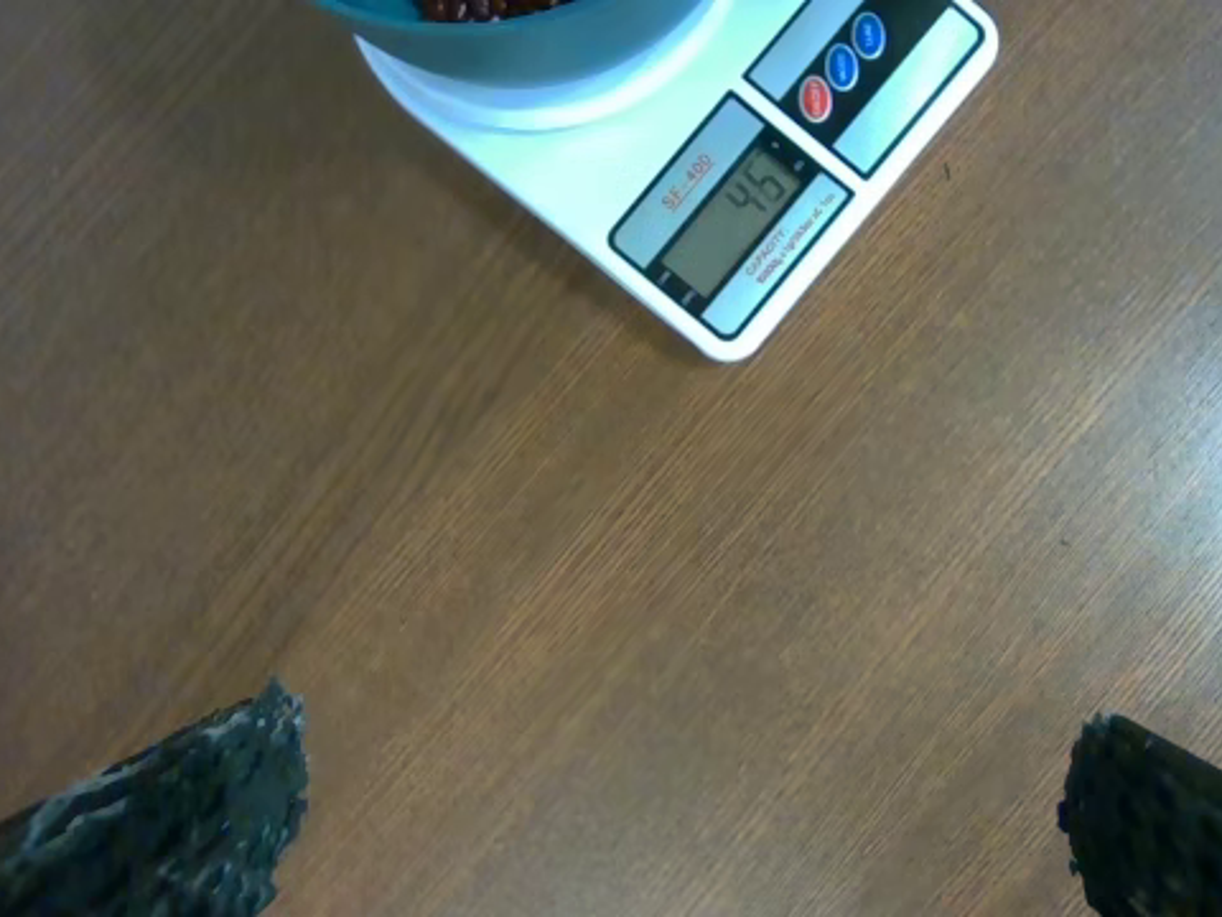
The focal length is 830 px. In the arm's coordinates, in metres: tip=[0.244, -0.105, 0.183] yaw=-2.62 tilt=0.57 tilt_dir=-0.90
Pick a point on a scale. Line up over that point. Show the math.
Scale: at (706, 164)
Spot straight below the gripper: (748, 615)
Gap right in the image ≈ -0.014 m
Gap up in the image ≈ 0.154 m
Image right, in the arm's axes = (cos(yaw), sin(yaw)) = (cos(-2.62), sin(-2.62)) = (-0.867, -0.498)
Image up, in the arm's axes = (-sin(yaw), cos(yaw)) = (0.498, -0.867)
Move = gap right * image right + gap up * image up = -0.014 * (-0.867, -0.498) + 0.154 * (0.498, -0.867) = (0.089, -0.127) m
Target = tip + move = (0.244, -0.105) + (0.089, -0.127) = (0.333, -0.232) m
Distance to move = sqrt(0.089^2 + (-0.127)^2) = 0.155 m
Already lined up (within 0.02 m)? 0.155 >= 0.02, so no
